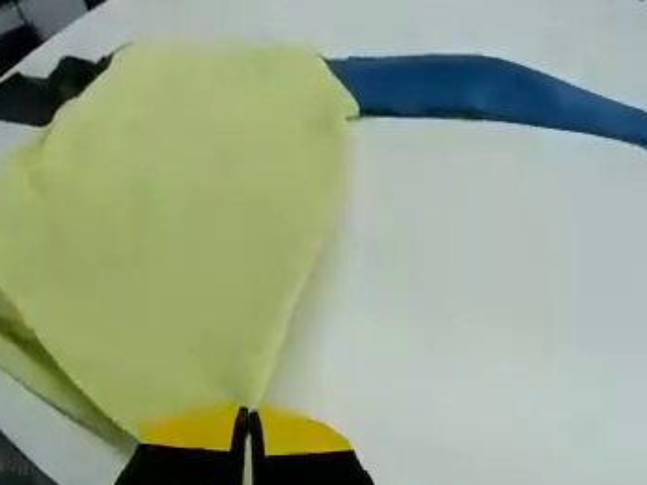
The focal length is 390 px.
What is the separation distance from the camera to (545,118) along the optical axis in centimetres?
26.0

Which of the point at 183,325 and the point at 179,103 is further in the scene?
the point at 179,103

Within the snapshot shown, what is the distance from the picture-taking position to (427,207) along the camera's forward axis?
0.220 metres

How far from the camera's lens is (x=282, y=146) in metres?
0.253

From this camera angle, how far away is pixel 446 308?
182 mm

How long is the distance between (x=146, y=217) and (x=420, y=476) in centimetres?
20.3

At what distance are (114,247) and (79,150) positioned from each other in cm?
12.0

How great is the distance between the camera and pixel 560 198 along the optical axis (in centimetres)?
21.9

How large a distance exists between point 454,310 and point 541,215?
0.089 m

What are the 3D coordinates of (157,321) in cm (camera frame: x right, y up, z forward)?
(-7.9, -3.9, 17.6)

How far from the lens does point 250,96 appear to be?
289 millimetres

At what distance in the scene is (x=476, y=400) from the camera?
0.505 ft

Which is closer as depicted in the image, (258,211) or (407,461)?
(407,461)

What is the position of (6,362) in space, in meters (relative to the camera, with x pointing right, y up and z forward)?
(-0.178, -0.074, 0.166)

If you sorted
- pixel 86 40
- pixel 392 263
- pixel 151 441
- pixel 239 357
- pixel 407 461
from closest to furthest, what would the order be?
pixel 151 441
pixel 407 461
pixel 239 357
pixel 392 263
pixel 86 40

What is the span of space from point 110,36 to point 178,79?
29.6cm

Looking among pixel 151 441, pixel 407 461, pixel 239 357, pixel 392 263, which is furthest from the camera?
pixel 392 263

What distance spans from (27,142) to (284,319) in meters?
0.332

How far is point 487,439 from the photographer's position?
143 mm

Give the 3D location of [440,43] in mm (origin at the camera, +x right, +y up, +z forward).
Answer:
(127, 193, 349)

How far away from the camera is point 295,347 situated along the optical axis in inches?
6.85

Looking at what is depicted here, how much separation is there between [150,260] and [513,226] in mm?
205

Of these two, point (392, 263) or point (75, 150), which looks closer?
point (392, 263)
